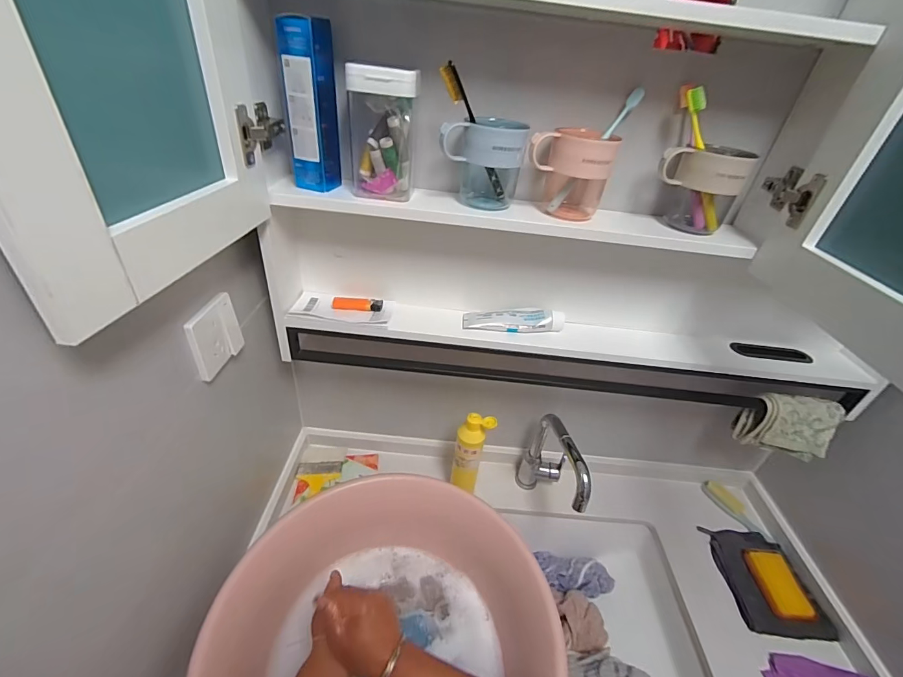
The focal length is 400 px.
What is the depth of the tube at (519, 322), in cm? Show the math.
Edge pixels: (462, 320), (564, 320)
Physical size parallel to the image plane ≈ 17.1 cm
Size in pixels = 564 − 462 = 102 px
Depth = focal length × physical size / size in pixels = 400 × 17.1 / 102 = 67.1 cm
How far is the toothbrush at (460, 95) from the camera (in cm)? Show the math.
Edge pixels: (445, 64), (500, 201)
Physical size parallel to the image plane ≈ 18.9 cm
Size in pixels = √((500 − 445)² + (201 − 64)²) = 148 px
Depth = focal length × physical size / size in pixels = 400 × 18.9 / 148 = 51.1 cm
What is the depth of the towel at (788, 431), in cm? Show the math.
Edge pixels: (741, 410), (834, 436)
Physical size parallel to the image plane ≈ 16.8 cm
Size in pixels = √((834 − 741)² + (436 − 410)²) = 97 px
Depth = focal length × physical size / size in pixels = 400 × 16.8 / 97 = 69.3 cm
